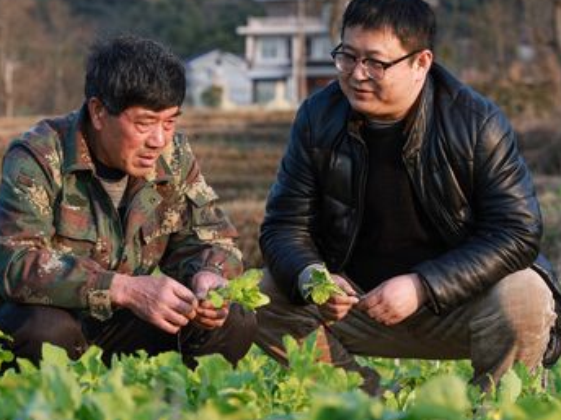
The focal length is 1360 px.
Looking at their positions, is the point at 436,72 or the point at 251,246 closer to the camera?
the point at 436,72

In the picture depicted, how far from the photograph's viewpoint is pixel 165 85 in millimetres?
4223

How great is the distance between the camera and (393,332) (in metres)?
5.05

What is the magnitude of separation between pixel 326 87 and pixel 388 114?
20.3 inches

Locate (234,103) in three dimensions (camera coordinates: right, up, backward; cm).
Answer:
(-214, 486, -6228)

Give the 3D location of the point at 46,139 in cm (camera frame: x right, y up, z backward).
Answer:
(-79, 24, -454)

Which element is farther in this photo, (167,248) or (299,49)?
(299,49)

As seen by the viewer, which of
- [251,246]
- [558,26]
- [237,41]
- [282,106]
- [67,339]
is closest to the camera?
[67,339]

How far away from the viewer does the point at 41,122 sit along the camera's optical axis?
15.2 ft

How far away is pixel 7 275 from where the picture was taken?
4409 mm

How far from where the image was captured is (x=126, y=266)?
4.69 m

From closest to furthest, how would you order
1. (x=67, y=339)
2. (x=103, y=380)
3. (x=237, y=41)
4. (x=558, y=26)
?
(x=103, y=380)
(x=67, y=339)
(x=558, y=26)
(x=237, y=41)

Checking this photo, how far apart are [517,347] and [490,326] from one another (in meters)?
0.12

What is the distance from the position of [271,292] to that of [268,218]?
28 cm

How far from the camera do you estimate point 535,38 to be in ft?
106

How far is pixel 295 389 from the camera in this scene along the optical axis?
9.04ft

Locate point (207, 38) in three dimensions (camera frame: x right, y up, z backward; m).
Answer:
(-3.58, 8.43, -67.07)

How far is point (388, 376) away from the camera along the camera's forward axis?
524 cm

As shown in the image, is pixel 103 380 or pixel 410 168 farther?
pixel 410 168

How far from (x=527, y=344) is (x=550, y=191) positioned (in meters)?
10.3

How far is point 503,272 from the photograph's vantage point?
4721 millimetres

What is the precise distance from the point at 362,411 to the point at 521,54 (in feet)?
144

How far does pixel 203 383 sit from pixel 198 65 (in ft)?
208
